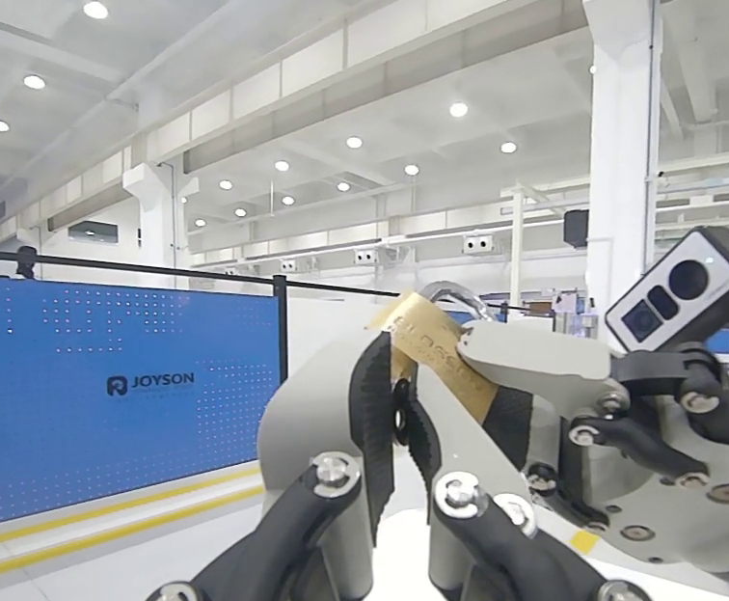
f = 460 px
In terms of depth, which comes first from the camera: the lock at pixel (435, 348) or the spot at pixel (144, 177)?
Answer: The lock at pixel (435, 348)
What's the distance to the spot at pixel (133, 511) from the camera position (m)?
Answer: ~2.05 m
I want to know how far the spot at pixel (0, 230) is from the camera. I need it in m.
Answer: ~7.73 m
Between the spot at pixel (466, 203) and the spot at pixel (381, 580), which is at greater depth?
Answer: The spot at pixel (466, 203)
